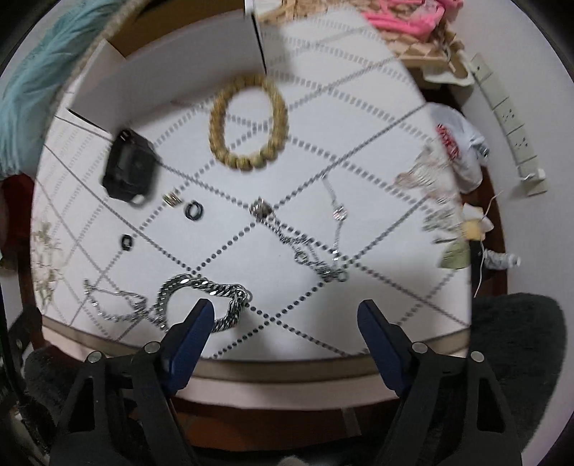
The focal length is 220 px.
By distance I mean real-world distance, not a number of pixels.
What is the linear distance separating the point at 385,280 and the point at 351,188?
66 millimetres

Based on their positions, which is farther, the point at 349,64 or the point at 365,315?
the point at 349,64

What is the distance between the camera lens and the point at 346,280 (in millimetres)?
138

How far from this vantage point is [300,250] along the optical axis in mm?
141

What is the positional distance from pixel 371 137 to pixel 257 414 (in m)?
0.231

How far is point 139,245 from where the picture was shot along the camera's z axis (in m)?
0.152

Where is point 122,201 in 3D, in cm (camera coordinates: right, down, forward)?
(-14.5, -3.8, 15.6)

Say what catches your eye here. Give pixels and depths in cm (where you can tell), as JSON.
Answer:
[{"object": "wooden bead bracelet", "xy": [248, 122]}, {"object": "power strip", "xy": [502, 104]}, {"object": "black band", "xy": [128, 171]}, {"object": "silver necklace", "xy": [309, 247]}, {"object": "thick silver chain bracelet", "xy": [206, 285]}, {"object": "white plastic bag", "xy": [459, 143], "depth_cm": 38.4}]

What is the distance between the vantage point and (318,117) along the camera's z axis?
14.4 cm

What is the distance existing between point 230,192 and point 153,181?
0.240 feet

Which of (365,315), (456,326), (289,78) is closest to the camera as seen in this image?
(365,315)

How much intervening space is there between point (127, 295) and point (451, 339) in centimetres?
27.1

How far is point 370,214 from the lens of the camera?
138 millimetres

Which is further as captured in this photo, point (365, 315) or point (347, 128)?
point (347, 128)

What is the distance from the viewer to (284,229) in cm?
14.3

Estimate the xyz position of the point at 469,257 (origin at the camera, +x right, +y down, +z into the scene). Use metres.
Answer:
(0.144, 0.010, 0.129)

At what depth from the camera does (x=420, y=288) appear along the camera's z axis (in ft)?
0.433

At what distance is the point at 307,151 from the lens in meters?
0.144
